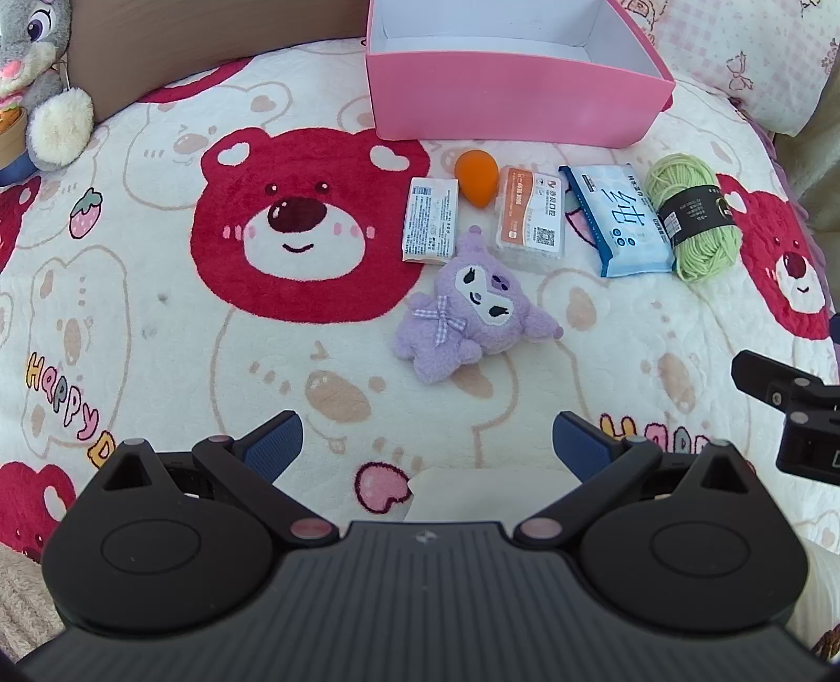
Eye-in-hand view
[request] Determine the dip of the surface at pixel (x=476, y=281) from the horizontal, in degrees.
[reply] 9 deg.
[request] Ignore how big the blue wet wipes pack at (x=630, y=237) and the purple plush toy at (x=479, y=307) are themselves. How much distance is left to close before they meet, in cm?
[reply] 8cm.
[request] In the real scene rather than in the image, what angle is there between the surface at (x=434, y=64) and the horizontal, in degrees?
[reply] 86 deg.
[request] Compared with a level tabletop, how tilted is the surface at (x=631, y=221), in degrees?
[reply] 5 deg.
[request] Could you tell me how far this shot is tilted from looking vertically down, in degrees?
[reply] 18 deg.
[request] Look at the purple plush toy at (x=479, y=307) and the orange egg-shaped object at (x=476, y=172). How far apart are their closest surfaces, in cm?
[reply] 4cm.
